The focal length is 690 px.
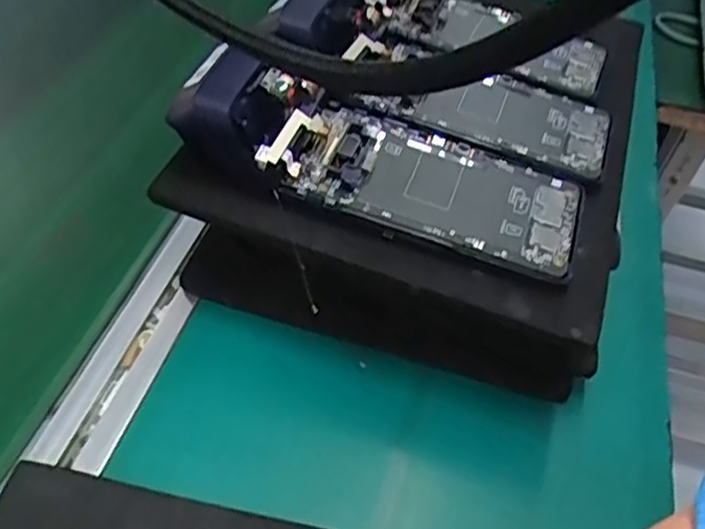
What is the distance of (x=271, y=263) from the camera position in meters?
0.392

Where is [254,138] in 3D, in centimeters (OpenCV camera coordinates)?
(-5.2, -6.7, 36.7)

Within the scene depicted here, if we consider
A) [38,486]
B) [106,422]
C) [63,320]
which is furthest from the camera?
[63,320]

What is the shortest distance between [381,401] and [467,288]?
11.1 centimetres

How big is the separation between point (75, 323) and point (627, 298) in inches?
13.44

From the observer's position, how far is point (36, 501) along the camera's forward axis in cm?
33.9

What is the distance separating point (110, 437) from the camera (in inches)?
15.12

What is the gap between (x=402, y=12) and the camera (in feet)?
1.700

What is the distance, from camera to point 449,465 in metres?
0.432

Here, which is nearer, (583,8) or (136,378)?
(136,378)

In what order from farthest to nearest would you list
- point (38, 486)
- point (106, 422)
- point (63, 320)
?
1. point (63, 320)
2. point (106, 422)
3. point (38, 486)

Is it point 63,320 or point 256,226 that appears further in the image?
point 63,320

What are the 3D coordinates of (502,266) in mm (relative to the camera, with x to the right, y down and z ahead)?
(78, 1, 360)

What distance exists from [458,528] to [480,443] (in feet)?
0.190

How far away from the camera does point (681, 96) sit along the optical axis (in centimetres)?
67.0

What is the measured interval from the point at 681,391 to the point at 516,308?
813mm

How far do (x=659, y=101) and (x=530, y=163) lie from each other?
1.242 ft

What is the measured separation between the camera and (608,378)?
0.411 meters

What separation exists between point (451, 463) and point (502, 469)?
31mm

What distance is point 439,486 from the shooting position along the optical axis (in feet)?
1.427

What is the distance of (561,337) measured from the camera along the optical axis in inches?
13.66

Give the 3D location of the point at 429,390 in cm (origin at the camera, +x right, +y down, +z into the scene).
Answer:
(4.7, 7.7, 42.1)

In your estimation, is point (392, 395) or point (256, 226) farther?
point (392, 395)
